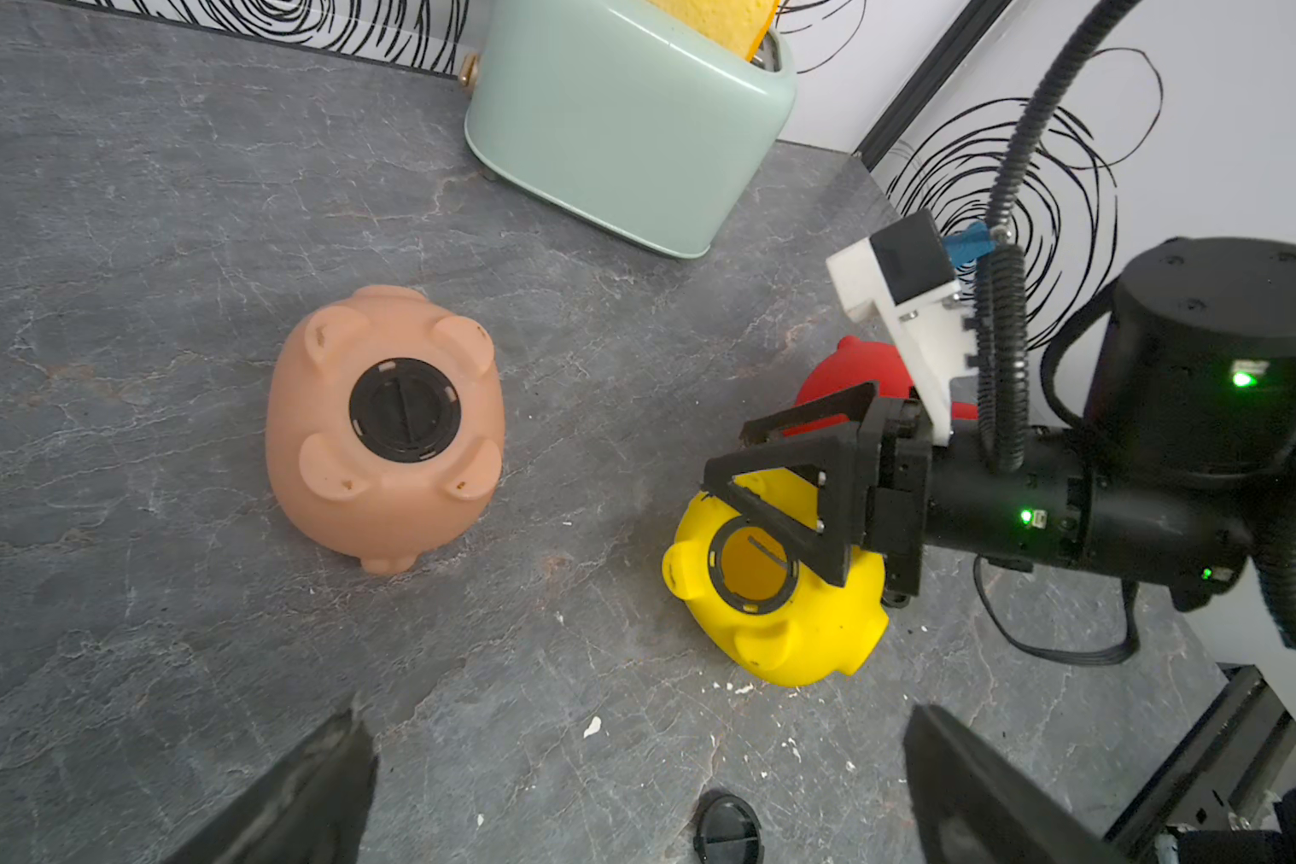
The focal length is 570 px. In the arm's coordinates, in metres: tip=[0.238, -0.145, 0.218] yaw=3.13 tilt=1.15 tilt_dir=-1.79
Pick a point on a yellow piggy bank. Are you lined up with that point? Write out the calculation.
Yellow piggy bank: at (788, 605)
Going straight down, the gripper lands at: (434, 808)
Offset right in the picture ~ 0.141 m
Offset up in the picture ~ 0.077 m
Picture right, in the arm's axes = (cos(yaw), sin(yaw)) = (cos(3.13), sin(3.13)) = (-1.000, 0.012)
Picture up, in the arm's axes = (-sin(yaw), cos(yaw)) = (-0.012, -1.000)
Move = offset right * picture right + offset up * picture up = 0.141 * (-1.000, 0.012) + 0.077 * (-0.012, -1.000) = (-0.142, -0.075) m
Goal = tip + move = (0.238, -0.145) + (-0.142, -0.075) = (0.096, -0.220) m
Length of the move = sqrt((-0.142)**2 + (-0.075)**2) = 0.161 m
Lined up (within 0.02 m)? 0.161 >= 0.02, so no
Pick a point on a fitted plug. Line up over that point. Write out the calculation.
Fitted plug: at (405, 410)
Going straight down, the gripper lands at: (434, 808)
Offset right in the picture ~ -0.050 m
Offset up in the picture ~ 0.125 m
Picture right, in the arm's axes = (cos(yaw), sin(yaw)) = (cos(3.13), sin(3.13)) = (-1.000, 0.012)
Picture up, in the arm's axes = (-sin(yaw), cos(yaw)) = (-0.012, -1.000)
Move = offset right * picture right + offset up * picture up = -0.050 * (-1.000, 0.012) + 0.125 * (-0.012, -1.000) = (0.049, -0.126) m
Goal = tip + move = (0.238, -0.145) + (0.049, -0.126) = (0.287, -0.271) m
Length of the move = sqrt(0.049**2 + (-0.126)**2) = 0.135 m
Lined up already (within 0.02 m)? 0.135 >= 0.02, so no
